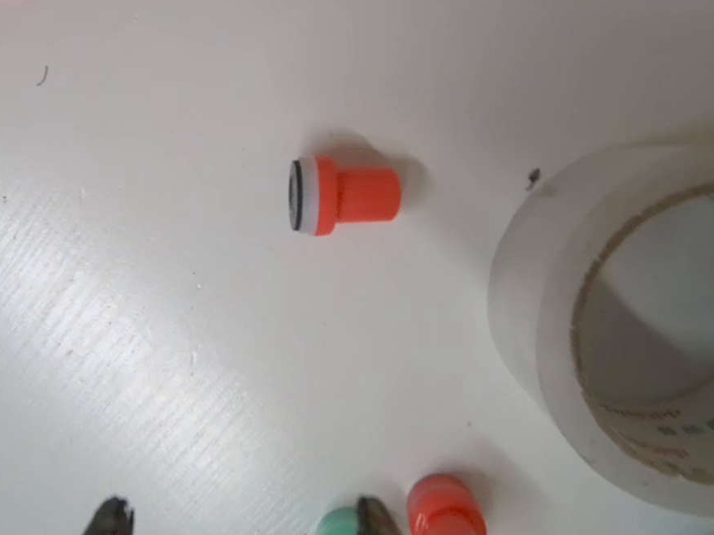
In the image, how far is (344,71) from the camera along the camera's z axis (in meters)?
0.191

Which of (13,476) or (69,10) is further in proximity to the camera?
(13,476)

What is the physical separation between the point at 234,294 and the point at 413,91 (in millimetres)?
94

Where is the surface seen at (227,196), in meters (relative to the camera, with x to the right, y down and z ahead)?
(-0.048, -0.025, 0.195)

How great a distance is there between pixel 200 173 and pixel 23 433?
127mm

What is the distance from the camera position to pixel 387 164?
0.650ft

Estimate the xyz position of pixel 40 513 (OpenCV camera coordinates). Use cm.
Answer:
(-13.4, 9.7, 21.4)

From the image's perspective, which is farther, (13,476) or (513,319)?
(13,476)

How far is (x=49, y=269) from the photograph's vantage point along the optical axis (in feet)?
0.638

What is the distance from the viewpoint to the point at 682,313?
21.9 centimetres

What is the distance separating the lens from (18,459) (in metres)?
0.209

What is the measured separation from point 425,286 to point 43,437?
16.3 cm

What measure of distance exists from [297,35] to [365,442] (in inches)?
5.64

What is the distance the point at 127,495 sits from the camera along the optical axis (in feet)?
0.707

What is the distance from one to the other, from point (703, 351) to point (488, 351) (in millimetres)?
72

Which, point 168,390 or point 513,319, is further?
point 168,390

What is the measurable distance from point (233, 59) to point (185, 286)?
80 mm

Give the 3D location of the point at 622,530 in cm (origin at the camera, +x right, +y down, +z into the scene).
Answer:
(9.3, 8.9, 23.4)

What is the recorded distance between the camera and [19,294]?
0.195 metres

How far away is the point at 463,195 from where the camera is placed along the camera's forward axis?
0.203 metres

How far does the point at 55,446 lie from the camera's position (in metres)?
0.209
